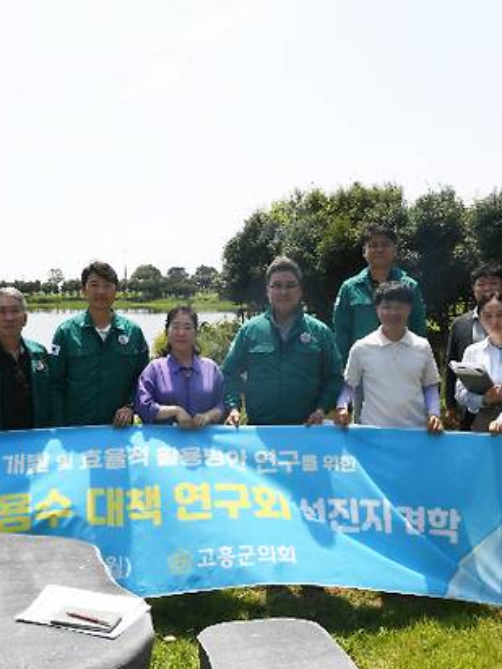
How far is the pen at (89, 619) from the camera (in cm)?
269.7
